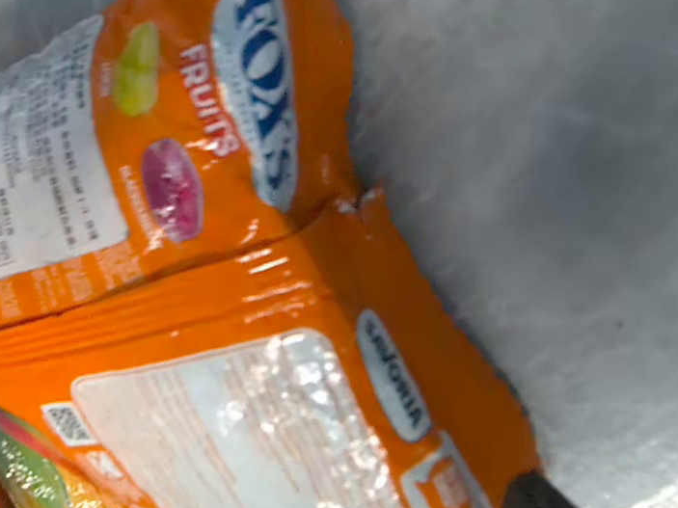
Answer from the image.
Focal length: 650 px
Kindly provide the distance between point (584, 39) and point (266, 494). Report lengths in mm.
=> roughly 102mm
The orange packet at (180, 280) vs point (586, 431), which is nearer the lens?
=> the orange packet at (180, 280)
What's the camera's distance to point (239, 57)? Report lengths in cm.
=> roughly 11.0cm
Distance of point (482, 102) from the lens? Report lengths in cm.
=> roughly 13.3cm
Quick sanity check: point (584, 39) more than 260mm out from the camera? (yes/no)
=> no
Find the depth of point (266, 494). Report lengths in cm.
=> roughly 14.0cm
